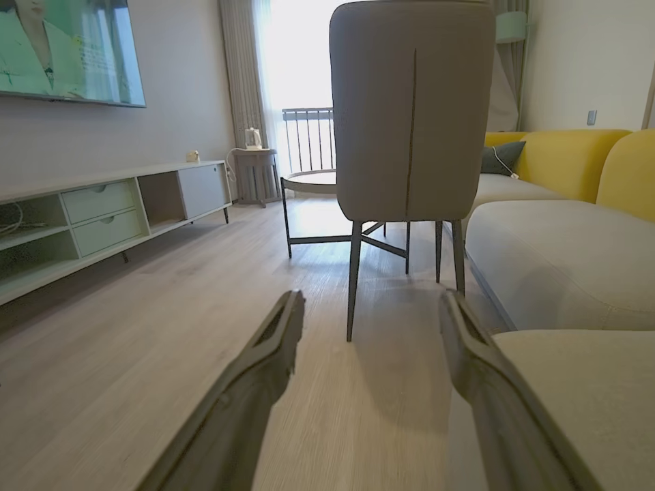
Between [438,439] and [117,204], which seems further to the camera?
[117,204]

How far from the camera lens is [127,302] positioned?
156.8 cm

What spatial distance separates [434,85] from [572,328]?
61.4cm

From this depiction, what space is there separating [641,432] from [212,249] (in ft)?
7.206

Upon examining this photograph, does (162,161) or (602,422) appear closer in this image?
(602,422)

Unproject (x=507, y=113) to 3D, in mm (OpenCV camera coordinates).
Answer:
(1684, -1244, 2961)

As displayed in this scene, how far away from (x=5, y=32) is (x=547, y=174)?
2.716 meters

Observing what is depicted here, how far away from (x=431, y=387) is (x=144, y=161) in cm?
243.9

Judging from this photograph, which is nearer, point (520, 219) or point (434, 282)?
point (520, 219)

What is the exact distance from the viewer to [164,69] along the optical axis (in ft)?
8.868

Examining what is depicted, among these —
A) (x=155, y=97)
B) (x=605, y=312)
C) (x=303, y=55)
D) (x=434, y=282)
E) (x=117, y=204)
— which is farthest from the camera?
(x=303, y=55)

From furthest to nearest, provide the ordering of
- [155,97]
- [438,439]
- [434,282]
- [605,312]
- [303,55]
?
[303,55] → [155,97] → [434,282] → [438,439] → [605,312]

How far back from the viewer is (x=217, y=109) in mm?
3389

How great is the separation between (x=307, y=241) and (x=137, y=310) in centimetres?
80.9

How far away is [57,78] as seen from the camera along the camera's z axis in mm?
1833

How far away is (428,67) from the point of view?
29.62 inches

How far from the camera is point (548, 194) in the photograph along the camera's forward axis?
4.693 ft

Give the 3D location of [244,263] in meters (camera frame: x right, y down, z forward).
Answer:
(-0.447, 0.098, 1.916)

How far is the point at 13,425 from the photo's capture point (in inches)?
35.93

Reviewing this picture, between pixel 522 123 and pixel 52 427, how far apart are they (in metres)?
3.621

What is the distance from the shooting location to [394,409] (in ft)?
2.635

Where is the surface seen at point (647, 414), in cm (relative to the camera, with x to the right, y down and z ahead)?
(31.7, 17.0, 29.2)

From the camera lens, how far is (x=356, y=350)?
1.049m
